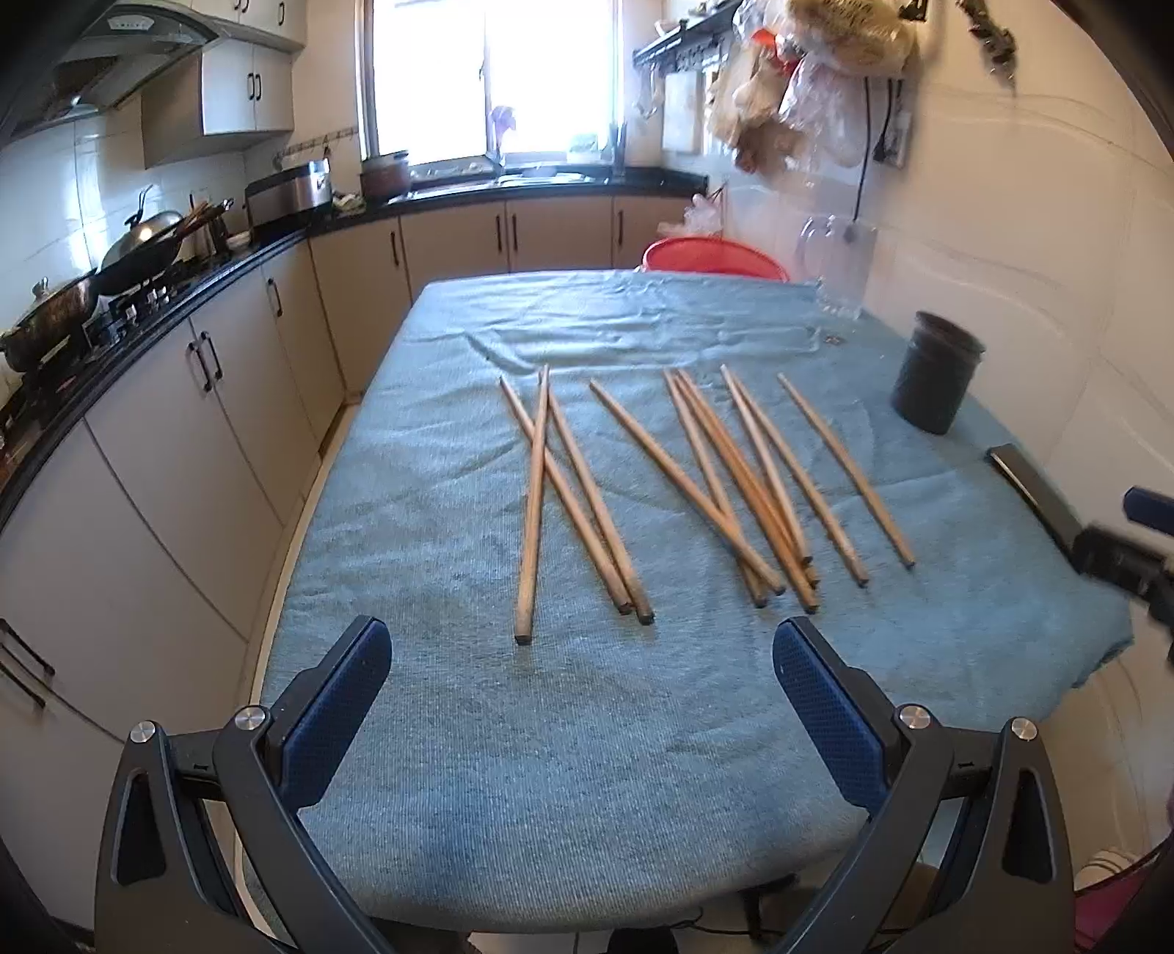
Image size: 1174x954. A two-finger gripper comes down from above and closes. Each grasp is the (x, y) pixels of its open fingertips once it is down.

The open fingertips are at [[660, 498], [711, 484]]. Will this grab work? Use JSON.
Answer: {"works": true}

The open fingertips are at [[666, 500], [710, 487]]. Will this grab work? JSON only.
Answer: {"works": true}

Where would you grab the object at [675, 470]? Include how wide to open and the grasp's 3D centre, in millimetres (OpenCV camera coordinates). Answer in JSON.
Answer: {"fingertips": [[663, 517], [733, 496]], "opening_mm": 50, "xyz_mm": [70, 10, 264]}

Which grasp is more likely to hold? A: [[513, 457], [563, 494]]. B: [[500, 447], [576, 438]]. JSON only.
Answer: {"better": "B", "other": "slips"}

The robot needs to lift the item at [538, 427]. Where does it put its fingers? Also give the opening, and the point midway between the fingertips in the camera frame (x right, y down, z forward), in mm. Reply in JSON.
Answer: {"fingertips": [[513, 474], [560, 473]], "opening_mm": 29, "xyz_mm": [-29, -10, 280]}

